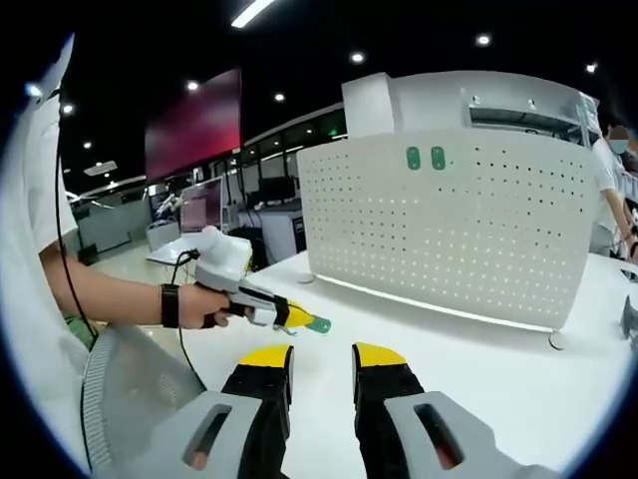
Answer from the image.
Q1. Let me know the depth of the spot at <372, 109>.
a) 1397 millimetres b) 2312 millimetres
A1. b

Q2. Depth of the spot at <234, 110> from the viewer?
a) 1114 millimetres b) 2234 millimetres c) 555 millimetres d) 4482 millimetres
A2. c

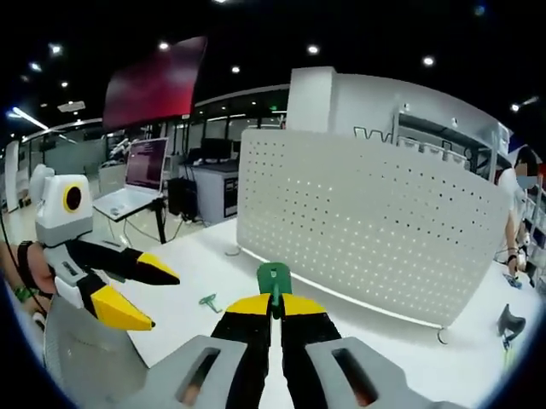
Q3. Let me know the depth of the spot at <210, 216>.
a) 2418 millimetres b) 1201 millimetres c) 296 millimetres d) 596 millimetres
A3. a

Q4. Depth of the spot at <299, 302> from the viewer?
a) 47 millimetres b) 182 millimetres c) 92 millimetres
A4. c

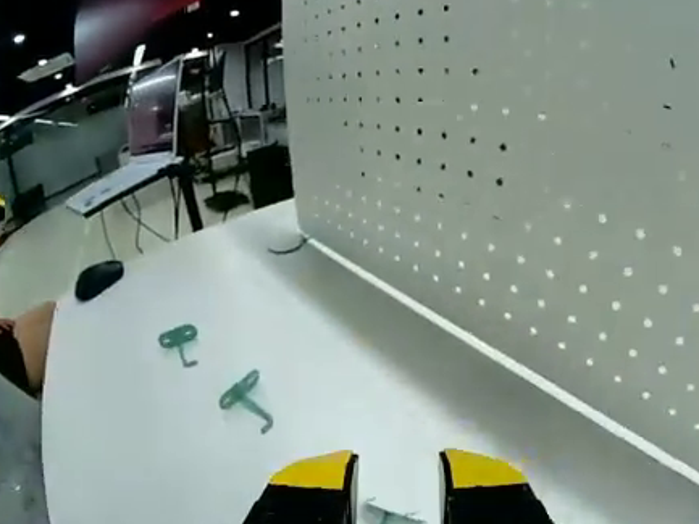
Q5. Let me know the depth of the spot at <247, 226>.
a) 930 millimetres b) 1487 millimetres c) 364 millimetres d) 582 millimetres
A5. d

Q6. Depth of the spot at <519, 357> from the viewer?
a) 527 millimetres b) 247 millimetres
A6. b

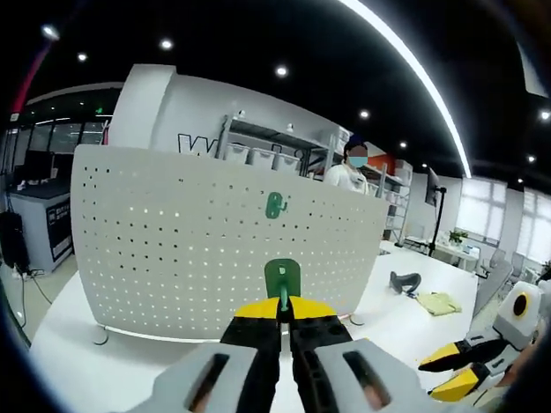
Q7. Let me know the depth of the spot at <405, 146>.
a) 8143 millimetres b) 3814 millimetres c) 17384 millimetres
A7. b

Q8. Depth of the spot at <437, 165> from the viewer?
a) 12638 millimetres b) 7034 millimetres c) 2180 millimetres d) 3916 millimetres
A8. d

